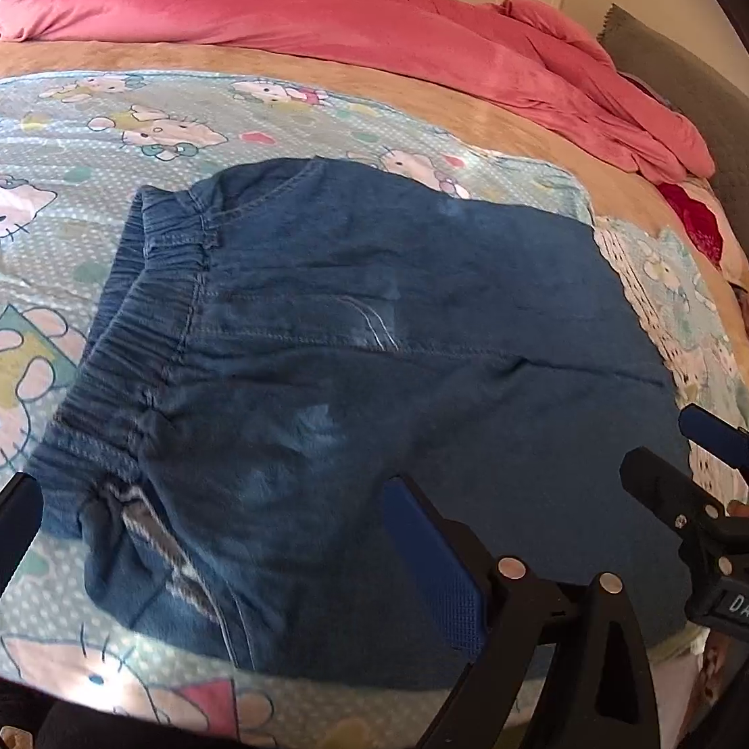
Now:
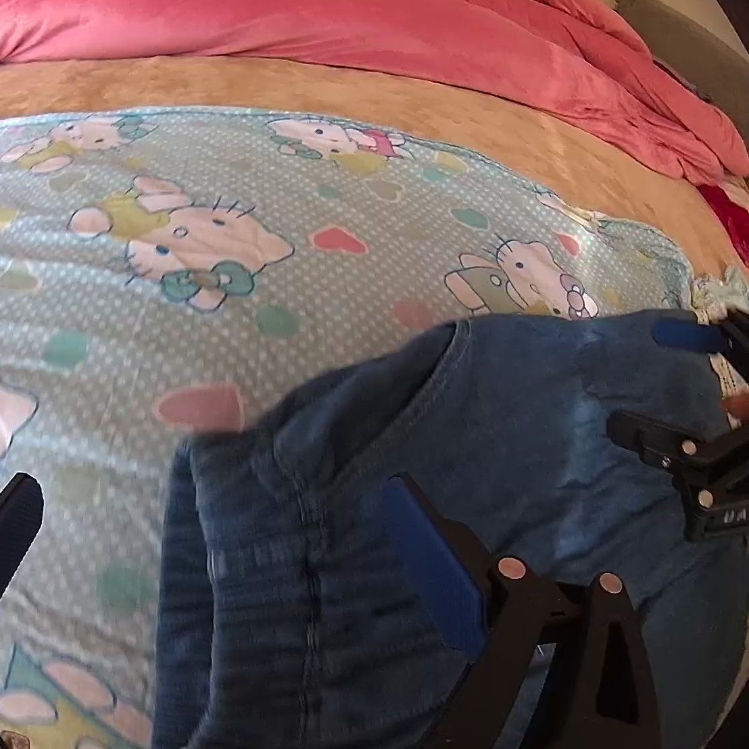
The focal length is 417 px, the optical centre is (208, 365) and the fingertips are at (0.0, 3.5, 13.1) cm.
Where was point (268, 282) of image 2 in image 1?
[207, 152]
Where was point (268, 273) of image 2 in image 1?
[208, 149]
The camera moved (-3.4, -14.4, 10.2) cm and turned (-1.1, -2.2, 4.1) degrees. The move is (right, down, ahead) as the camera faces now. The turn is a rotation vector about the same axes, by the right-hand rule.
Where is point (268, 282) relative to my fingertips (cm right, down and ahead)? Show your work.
In image 1: (207, 152)
Lens distortion: too large to triangulate
Estimated depth ≈ 21.4 cm
Right of the camera = (x − centre x) × depth ÷ focal length = (268 − 208) × 21.4 ÷ 417 = 3.1 cm
Down from the camera = (y − centre y) × depth ÷ focal length = (282 − 365) × 21.4 ÷ 417 = -4.3 cm
Offset = (right, down, depth) − fingertips = (3.1, -4.3, 21.4) − (0.0, 3.5, 13.1) = (3.1, -7.8, 8.3) cm
Between the fingers? no
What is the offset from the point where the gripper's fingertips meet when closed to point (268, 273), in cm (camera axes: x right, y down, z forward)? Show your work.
In image 1: (208, 149)
Lens distortion: too large to triangulate
Estimated depth ≈ 21.8 cm
Right of the camera = (x − centre x) × depth ÷ focal length = (268 − 208) × 21.8 ÷ 417 = 3.1 cm
Down from the camera = (y − centre y) × depth ÷ focal length = (273 − 365) × 21.8 ÷ 417 = -4.8 cm
Offset = (right, down, depth) − fingertips = (3.1, -4.8, 21.8) − (0.0, 3.5, 13.1) = (3.1, -8.3, 8.7) cm
Between the fingers? no
